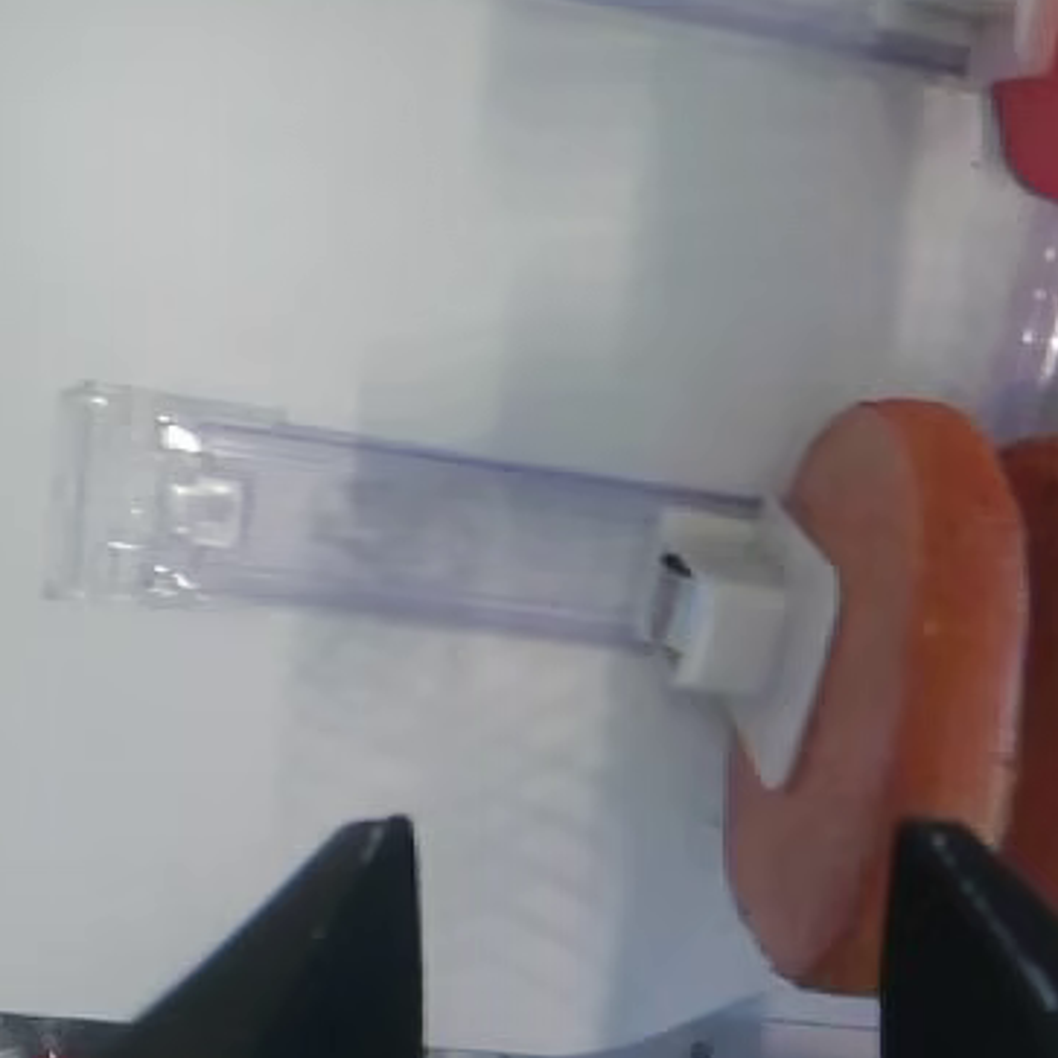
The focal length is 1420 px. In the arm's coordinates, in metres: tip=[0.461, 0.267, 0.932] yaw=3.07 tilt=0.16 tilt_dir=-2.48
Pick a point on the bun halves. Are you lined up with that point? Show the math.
Bun halves: pixel (995, 700)
Going straight down, the gripper lands at: (545, 478)
Error right in the image ≈ 0.054 m
Error up in the image ≈ -0.010 m
Image right, in the arm's axes = (cos(yaw), sin(yaw)) = (cos(3.07), sin(3.07)) = (-0.997, 0.072)
Image up, in the arm's axes = (-sin(yaw), cos(yaw)) = (-0.072, -0.997)
Move = error right · image right + error up · image up = 0.054 · (-0.997, 0.072) + (-0.010) · (-0.072, -0.997) = (-0.053, 0.014) m
Target = tip + move = (0.461, 0.267) + (-0.053, 0.014) = (0.408, 0.281) m
Length of the move = √((-0.053)² + 0.014²) = 0.055 m
Lined up (within 0.02 m)? 0.055 ≥ 0.02, so no
